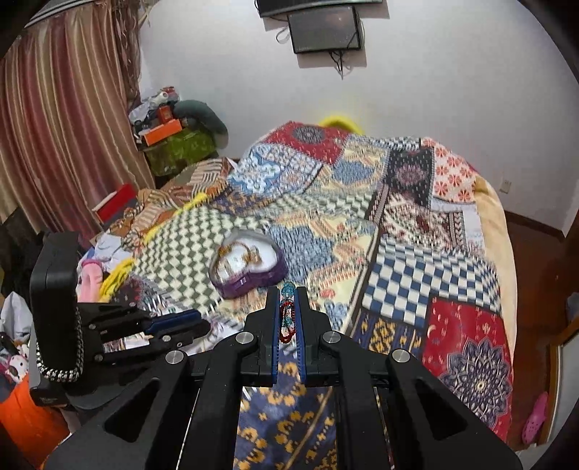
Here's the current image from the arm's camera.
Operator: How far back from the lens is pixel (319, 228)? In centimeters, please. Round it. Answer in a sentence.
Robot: The range from the camera to pixel (319, 228) is 35cm.
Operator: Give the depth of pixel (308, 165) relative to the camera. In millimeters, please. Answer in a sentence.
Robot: Pixel (308, 165) appears at a camera distance of 589mm.
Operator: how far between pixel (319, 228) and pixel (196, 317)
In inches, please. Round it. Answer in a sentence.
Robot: Measured point to point, pixel (319, 228) and pixel (196, 317) are 9in apart.
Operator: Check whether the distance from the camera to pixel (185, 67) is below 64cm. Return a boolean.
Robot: False
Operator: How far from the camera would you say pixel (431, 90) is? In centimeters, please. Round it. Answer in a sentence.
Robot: The distance between the lens and pixel (431, 90) is 82cm.
